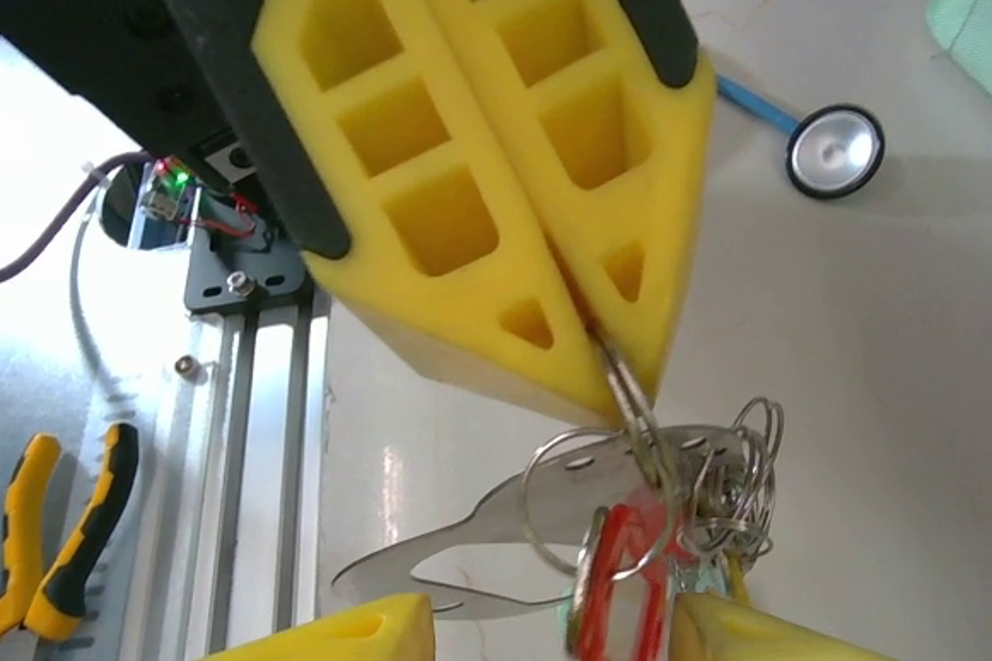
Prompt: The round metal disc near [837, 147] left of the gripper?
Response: No.

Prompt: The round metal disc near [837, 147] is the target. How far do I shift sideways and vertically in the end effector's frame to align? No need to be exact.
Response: 0.14 m to the right, 0.03 m up.

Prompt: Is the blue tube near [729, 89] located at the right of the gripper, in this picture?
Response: Yes.

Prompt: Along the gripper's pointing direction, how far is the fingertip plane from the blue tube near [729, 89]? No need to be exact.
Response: Approx. 0.33 m.

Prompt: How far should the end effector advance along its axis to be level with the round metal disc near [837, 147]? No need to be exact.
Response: Approx. 0.28 m.

